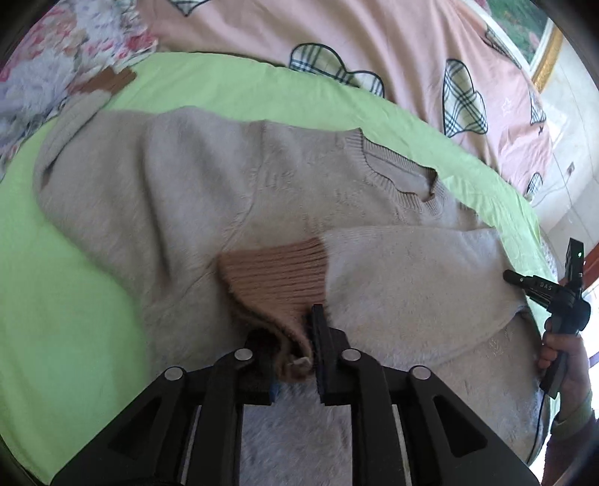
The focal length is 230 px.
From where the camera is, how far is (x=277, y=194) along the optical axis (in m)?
0.19

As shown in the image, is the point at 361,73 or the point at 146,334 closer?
the point at 146,334

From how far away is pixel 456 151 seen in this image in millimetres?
461

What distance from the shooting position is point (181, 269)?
0.12 meters

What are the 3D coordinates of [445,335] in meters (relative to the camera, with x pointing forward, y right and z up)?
(0.178, 0.145, -0.081)

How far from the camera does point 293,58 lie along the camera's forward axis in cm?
34.5

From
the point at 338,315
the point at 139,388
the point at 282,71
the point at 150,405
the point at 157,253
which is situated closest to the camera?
the point at 150,405

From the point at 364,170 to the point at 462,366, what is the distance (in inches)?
9.69

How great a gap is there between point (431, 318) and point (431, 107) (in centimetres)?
51.9

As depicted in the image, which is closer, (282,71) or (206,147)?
(206,147)

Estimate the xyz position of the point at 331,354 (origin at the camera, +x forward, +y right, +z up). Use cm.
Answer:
(8.2, 1.4, -3.9)

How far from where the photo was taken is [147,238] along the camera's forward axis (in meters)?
0.13

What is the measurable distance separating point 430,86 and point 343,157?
39.3cm

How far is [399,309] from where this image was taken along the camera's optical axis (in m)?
0.18

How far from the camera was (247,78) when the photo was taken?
290 mm

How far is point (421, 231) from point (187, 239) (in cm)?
24.8

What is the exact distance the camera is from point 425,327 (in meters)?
0.17
